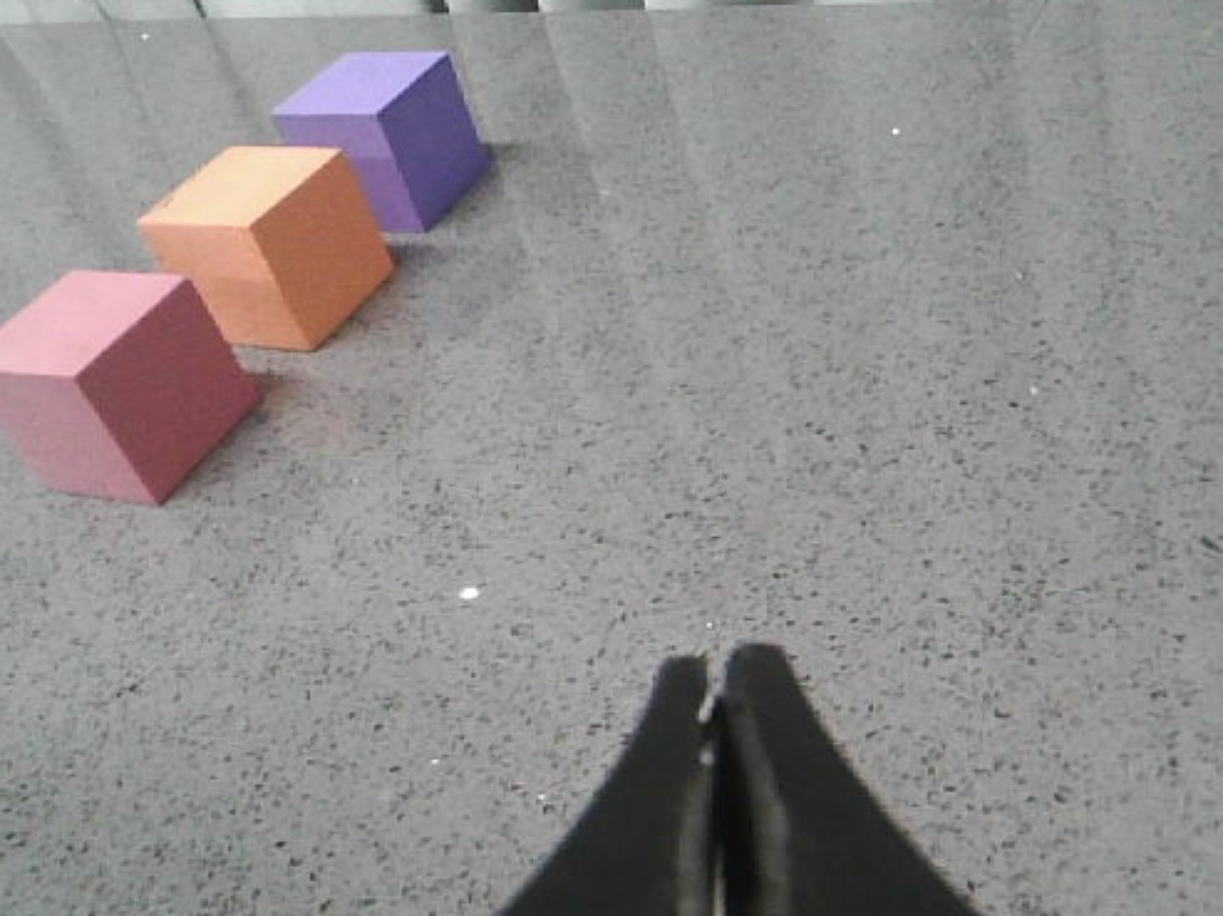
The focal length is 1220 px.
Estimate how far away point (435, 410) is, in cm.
45.1
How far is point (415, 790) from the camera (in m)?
0.320
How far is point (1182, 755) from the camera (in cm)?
28.5
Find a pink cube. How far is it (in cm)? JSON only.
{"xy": [117, 383], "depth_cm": 41.9}
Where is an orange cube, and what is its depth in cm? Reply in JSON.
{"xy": [271, 229], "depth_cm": 47.2}
